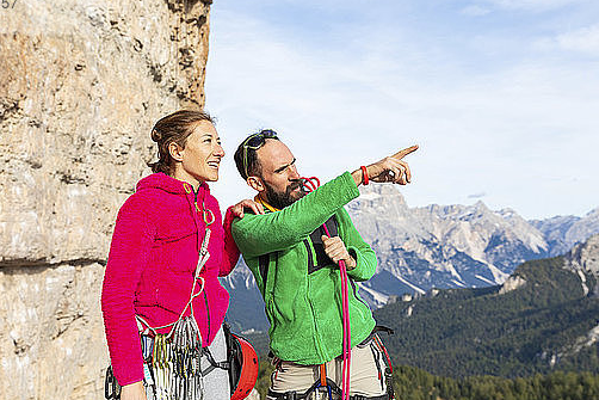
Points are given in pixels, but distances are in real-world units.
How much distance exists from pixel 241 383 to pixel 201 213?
1.20 m

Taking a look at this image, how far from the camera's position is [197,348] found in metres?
3.30

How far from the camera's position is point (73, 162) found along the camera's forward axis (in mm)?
6426

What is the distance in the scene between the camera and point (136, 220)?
9.61ft

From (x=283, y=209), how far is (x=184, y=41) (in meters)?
7.08

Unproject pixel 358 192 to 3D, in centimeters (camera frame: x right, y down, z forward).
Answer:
(36, -4, 353)

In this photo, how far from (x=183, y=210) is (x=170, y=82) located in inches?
251

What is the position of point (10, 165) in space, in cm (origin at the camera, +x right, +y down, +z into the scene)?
(-269, -32, 532)

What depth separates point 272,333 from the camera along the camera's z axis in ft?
13.4

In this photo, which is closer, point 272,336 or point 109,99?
point 272,336

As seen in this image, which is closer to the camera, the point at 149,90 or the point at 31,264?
the point at 31,264

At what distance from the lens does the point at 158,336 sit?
124 inches

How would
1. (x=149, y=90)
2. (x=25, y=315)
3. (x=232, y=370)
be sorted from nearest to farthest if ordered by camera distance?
(x=232, y=370)
(x=25, y=315)
(x=149, y=90)

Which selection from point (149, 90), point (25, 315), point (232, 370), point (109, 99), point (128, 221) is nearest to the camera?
point (128, 221)

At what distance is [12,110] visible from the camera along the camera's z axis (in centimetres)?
533

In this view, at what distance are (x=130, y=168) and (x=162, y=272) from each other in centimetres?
491

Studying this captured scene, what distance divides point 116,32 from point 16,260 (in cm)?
316

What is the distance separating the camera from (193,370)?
3.26 metres

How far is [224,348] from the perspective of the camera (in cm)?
357

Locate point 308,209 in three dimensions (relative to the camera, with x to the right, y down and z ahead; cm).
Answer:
(5, 6, 351)

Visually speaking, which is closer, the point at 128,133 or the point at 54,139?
the point at 54,139

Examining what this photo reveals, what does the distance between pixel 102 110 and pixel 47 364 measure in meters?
2.93

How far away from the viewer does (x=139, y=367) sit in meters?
2.86
